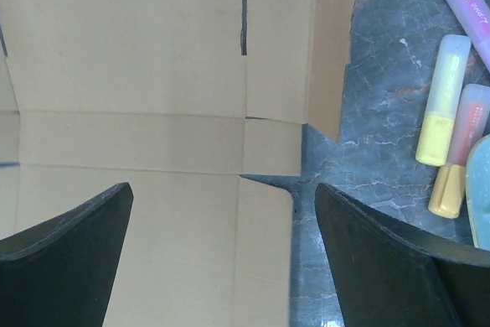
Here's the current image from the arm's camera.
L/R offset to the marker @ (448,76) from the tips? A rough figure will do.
20 cm to the right
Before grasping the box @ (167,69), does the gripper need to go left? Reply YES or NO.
YES
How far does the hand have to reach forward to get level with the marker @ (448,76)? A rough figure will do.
about 15 cm
